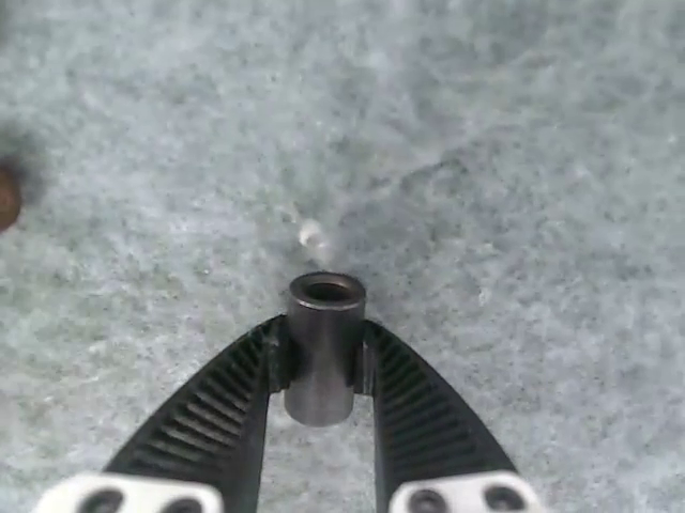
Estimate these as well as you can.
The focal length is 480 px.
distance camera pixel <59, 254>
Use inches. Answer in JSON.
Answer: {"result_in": 4.7}
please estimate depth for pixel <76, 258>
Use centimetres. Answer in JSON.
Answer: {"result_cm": 12.0}
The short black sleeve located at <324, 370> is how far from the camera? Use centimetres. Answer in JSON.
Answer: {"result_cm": 11.3}
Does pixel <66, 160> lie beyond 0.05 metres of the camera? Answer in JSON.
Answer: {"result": true}
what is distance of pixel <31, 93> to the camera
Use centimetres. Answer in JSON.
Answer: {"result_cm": 10.6}
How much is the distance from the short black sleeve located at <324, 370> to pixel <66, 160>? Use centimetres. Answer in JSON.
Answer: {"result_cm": 7.7}
